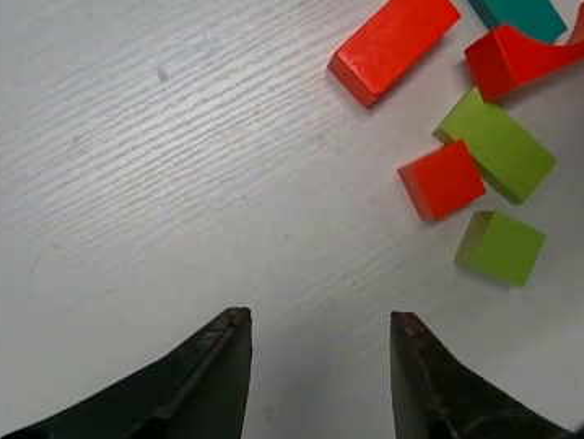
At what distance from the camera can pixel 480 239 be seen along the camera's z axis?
26.2cm

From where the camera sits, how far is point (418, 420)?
0.08m

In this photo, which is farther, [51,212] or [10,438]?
[51,212]

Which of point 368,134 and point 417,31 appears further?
point 368,134

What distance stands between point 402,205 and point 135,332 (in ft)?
0.42

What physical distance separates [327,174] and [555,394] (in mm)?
148

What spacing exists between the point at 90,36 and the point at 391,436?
0.704 ft

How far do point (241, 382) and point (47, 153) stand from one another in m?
0.17

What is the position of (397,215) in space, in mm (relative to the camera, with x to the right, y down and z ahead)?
(47, -2, 281)

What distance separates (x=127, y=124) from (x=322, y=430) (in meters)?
0.16

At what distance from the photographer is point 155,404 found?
0.294ft

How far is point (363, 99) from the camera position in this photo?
27.2 centimetres

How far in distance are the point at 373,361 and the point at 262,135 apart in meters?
0.11

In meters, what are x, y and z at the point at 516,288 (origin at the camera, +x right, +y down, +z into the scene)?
(0.103, 0.032, 0.285)

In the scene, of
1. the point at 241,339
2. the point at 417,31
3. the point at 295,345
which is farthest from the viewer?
the point at 295,345

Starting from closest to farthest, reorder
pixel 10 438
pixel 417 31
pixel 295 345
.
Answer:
pixel 10 438, pixel 417 31, pixel 295 345

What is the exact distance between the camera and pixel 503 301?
285 millimetres

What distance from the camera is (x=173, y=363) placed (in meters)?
0.11

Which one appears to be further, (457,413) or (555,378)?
(555,378)

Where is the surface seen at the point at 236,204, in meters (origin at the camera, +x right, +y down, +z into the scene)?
(-0.023, -0.006, 0.276)

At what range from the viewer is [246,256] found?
0.907 feet

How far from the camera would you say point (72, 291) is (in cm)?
27.1

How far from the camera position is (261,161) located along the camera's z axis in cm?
27.7
